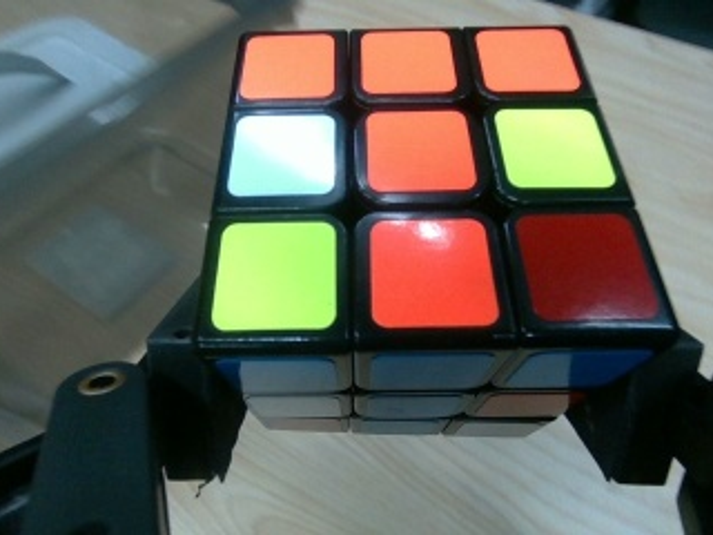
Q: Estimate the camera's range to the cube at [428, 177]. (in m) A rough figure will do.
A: 0.07 m.
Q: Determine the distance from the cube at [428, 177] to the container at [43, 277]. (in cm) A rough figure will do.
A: Close to 26 cm.
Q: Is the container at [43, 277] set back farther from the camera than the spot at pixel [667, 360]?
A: Yes
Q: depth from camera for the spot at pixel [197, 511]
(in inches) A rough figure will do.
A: The spot at pixel [197, 511] sits about 8 in away.
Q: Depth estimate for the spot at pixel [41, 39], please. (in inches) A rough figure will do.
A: It's about 16 in away.
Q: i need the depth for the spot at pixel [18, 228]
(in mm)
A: 279 mm from the camera.
